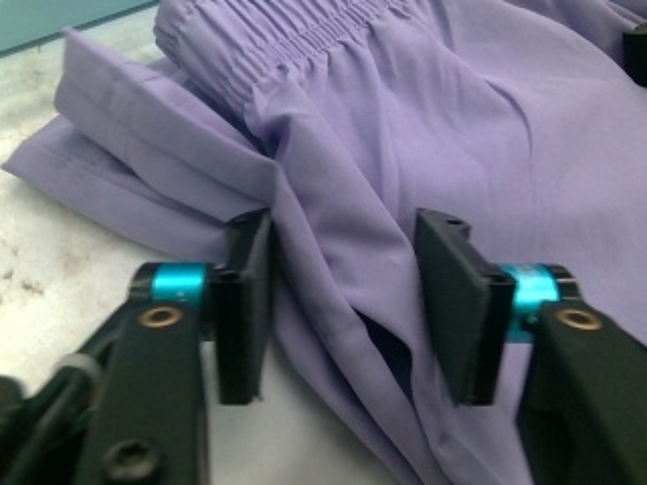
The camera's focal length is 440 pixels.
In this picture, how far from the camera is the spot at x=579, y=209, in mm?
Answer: roughly 120 mm
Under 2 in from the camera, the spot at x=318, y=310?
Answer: no
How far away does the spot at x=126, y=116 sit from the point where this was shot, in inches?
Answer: roughly 3.6 in
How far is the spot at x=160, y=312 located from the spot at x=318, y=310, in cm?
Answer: roughly 3.2 cm
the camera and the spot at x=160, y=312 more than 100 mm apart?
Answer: no
